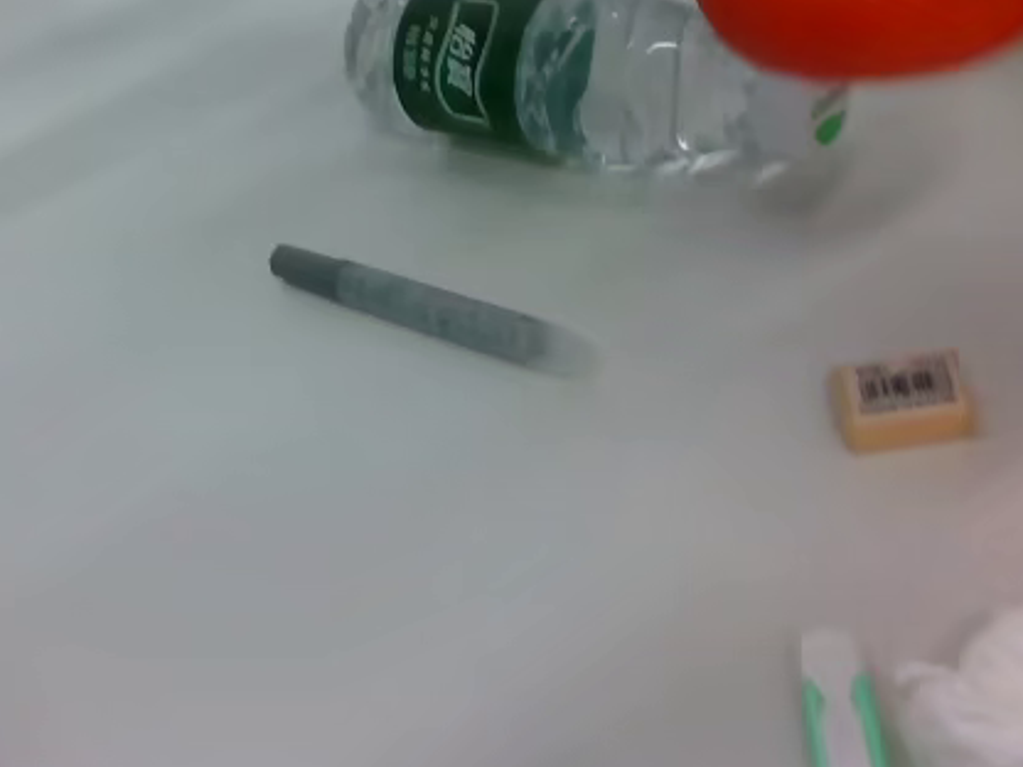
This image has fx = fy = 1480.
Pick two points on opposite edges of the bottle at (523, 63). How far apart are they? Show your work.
Actual size ≈ 18.1 cm
Opposite edges: (347, 28), (841, 127)
Size in the image = √((841 − 347)² + (127 − 28)²) = 504 px
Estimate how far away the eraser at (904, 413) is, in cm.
39.6
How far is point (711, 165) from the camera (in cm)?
49.9
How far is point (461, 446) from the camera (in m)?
0.437
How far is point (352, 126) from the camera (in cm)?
58.9
